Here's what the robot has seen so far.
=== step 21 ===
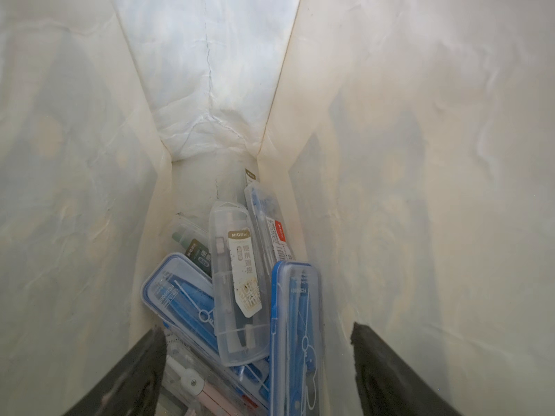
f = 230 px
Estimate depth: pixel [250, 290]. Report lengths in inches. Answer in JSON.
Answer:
{"value_in": 7.7}
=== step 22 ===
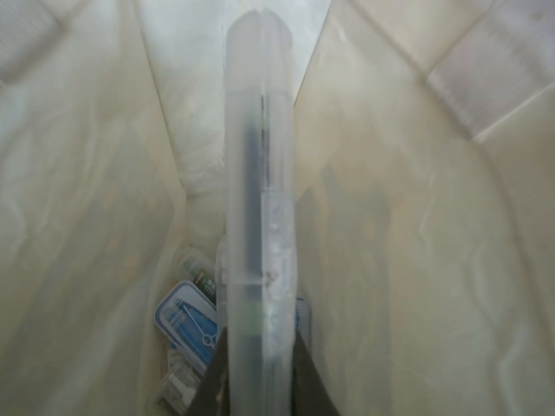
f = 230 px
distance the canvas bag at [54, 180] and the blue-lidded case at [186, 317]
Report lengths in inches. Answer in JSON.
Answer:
{"value_in": 7.1}
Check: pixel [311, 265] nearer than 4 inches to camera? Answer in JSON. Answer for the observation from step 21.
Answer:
{"value": false}
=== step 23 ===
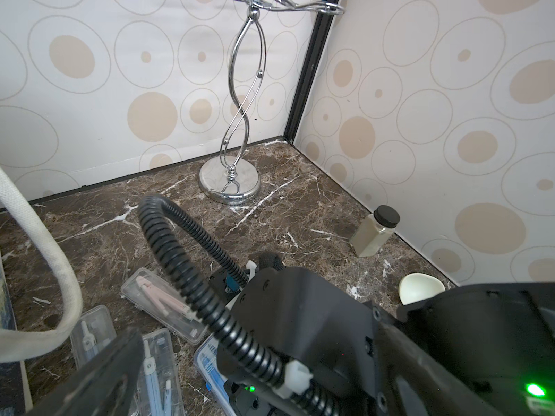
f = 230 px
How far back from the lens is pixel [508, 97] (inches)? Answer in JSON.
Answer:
{"value_in": 16.9}
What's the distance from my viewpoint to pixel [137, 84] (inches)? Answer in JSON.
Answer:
{"value_in": 16.7}
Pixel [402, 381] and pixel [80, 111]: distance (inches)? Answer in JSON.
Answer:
{"value_in": 21.4}
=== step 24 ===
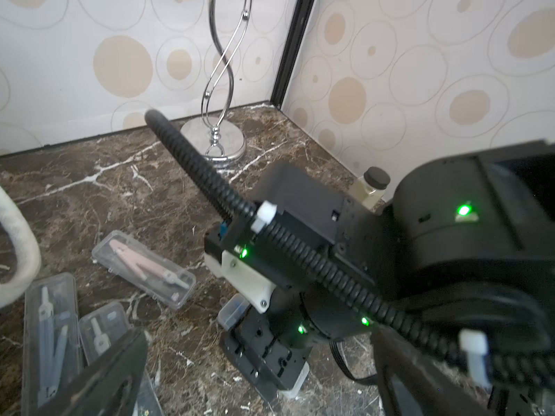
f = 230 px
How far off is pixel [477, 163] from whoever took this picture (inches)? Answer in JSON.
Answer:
{"value_in": 4.9}
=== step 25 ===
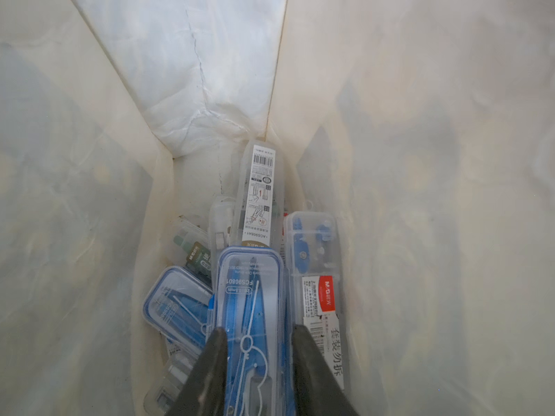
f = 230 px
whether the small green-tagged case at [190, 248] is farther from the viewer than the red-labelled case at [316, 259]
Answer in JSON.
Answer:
{"value": true}
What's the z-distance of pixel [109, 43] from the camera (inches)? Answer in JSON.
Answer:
{"value_in": 5.6}
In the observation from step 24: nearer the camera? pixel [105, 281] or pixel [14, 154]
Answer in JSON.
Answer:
{"value": "pixel [105, 281]"}
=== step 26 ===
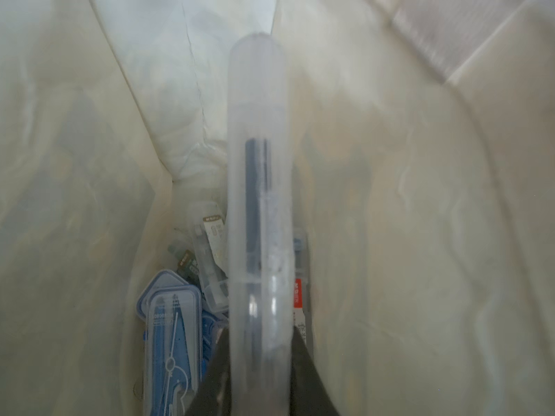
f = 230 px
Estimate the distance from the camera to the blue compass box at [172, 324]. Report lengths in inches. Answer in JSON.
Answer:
{"value_in": 8.3}
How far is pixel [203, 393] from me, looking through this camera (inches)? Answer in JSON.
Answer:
{"value_in": 2.4}
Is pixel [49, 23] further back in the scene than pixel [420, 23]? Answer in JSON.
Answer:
{"value": true}
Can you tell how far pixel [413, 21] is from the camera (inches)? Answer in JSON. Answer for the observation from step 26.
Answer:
{"value_in": 3.1}
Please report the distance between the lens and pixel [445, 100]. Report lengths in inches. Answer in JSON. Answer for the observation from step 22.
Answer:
{"value_in": 4.5}
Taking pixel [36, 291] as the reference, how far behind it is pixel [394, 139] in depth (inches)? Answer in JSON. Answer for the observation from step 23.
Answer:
{"value_in": 11.0}
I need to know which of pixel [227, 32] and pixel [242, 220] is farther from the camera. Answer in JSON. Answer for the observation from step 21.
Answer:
{"value": "pixel [242, 220]"}
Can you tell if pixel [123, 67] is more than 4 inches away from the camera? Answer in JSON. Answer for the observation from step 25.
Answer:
{"value": true}
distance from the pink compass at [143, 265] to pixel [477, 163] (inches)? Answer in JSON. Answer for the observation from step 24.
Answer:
{"value_in": 13.5}
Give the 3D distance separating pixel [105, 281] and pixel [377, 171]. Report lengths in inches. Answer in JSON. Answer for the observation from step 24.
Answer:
{"value_in": 17.6}
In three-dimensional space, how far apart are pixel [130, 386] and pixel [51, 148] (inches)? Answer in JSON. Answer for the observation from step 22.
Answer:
{"value_in": 7.6}
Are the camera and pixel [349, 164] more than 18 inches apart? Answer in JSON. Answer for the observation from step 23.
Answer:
{"value": true}
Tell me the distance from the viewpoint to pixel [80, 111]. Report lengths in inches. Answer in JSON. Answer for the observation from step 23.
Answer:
{"value_in": 15.2}
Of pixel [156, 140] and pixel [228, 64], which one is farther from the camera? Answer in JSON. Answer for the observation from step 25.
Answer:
{"value": "pixel [156, 140]"}
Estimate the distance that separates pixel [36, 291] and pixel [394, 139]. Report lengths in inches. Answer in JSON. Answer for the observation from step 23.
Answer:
{"value_in": 28.6}
